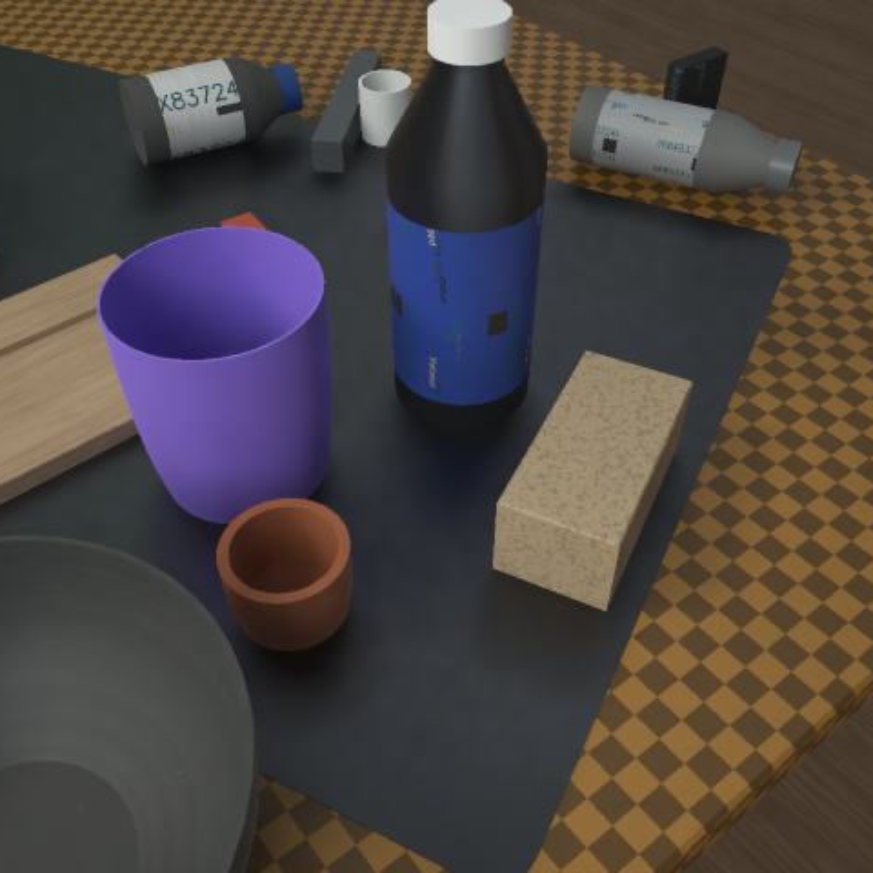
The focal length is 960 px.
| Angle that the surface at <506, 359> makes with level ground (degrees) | 90 deg |
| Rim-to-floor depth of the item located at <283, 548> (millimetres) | 31 millimetres |
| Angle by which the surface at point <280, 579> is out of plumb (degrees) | 90 deg |
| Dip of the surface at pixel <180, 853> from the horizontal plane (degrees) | 34 deg |
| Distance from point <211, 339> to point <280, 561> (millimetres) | 108 millimetres |
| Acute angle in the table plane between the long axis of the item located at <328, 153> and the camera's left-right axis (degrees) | 82 deg |
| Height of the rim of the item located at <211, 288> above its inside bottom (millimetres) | 92 millimetres |
